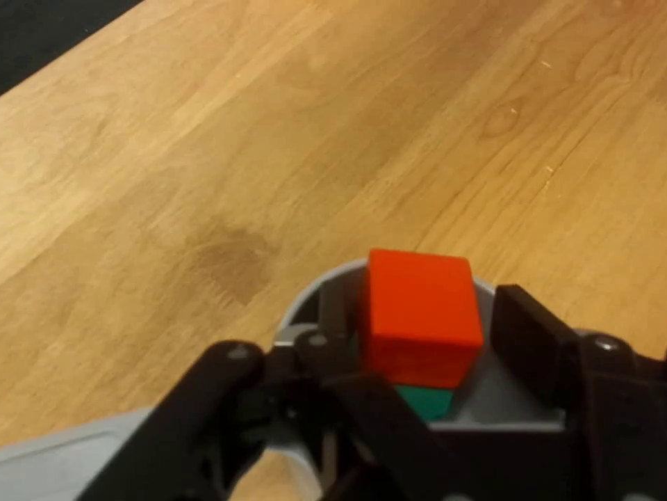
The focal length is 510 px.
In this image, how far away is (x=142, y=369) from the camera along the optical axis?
200 mm

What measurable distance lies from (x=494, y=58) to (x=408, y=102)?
59 millimetres

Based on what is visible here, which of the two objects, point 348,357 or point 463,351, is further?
point 463,351

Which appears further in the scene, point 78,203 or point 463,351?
point 78,203

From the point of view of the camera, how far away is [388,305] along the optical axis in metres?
0.156

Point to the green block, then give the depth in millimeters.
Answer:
[426, 402], 163 millimeters

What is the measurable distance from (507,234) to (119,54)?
205 millimetres

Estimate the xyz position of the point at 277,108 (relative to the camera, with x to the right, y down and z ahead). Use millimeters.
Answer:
(-27, -69, 249)

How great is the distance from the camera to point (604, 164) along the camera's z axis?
265 millimetres

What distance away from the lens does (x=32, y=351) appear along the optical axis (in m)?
0.196

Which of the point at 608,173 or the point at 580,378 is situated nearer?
the point at 580,378

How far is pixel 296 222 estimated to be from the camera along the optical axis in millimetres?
230

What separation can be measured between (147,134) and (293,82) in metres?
0.075

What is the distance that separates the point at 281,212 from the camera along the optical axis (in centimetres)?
23.1

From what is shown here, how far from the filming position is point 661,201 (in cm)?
26.3

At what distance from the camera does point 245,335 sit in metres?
0.210

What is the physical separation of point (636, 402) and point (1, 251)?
0.734 ft

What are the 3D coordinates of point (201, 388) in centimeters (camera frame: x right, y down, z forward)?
(-2.7, 2.8, 10.4)

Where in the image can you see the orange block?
(422, 300)
